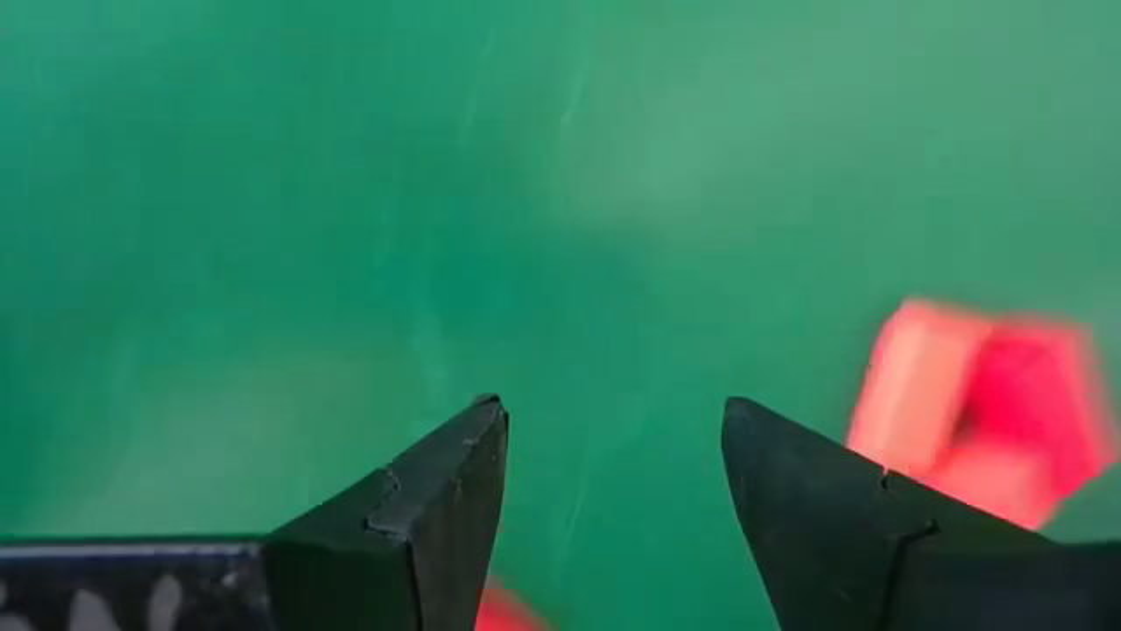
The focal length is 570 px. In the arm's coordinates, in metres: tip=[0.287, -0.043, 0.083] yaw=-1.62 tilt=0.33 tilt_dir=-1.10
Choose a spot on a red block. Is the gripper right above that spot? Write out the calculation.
Red block: at (981, 414)
Going straight down, the gripper lands at: (526, 334)
Offset right in the picture ≈ 0.168 m
Offset up in the picture ≈ -0.035 m
Picture right, in the arm's axes = (cos(yaw), sin(yaw)) = (cos(-1.62), sin(-1.62)) = (-0.049, -0.999)
Picture up, in the arm's axes = (-sin(yaw), cos(yaw)) = (0.999, -0.049)
Move = offset right × picture right + offset up × picture up = 0.168 × (-0.049, -0.999) + (-0.035) × (0.999, -0.049) = (-0.043, -0.166) m
New position = tip + move = (0.287, -0.043) + (-0.043, -0.166) = (0.244, -0.209) m
Length of the move = √((-0.043)² + (-0.166)²) = 0.171 m
Lined up (within 0.02 m)? 0.171 ≥ 0.02, so no
